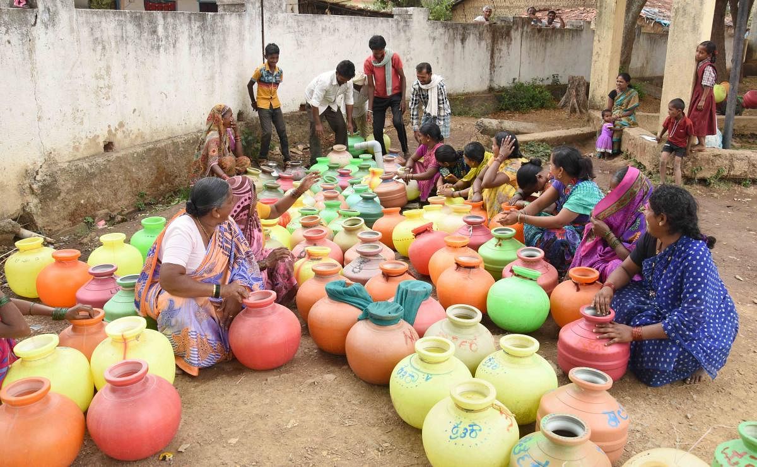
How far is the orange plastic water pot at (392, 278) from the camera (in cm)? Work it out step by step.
Edge pixels: (371, 297), (407, 264)
Physical size ≈ 31.5 cm
Size in pixels = √((407 − 371)² + (297 − 264)²) = 49 px
Focal length ≈ 570 px
Depth = focal length × physical size / size in pixels = 570 × 31.5 / 49 = 366.4 cm
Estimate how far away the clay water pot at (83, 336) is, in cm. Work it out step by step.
Edge pixels: (101, 309), (73, 348)
Physical size ≈ 25.7 cm
Size in pixels = √((101 − 73)² + (348 − 309)²) = 48 px
Depth = focal length × physical size / size in pixels = 570 × 25.7 / 48 = 305.2 cm
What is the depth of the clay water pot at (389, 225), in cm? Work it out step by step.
Edge pixels: (399, 207), (388, 247)
Physical size ≈ 36.7 cm
Size in pixels = √((399 − 388)² + (247 − 207)²) = 41 px
Depth = focal length × physical size / size in pixels = 570 × 36.7 / 41 = 510.2 cm
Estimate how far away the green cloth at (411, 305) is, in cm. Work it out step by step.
Edge pixels: (427, 282), (404, 320)
Physical size ≈ 26.0 cm
Size in pixels = √((427 − 404)² + (320 − 282)²) = 44 px
Depth = focal length × physical size / size in pixels = 570 × 26.0 / 44 = 336.8 cm
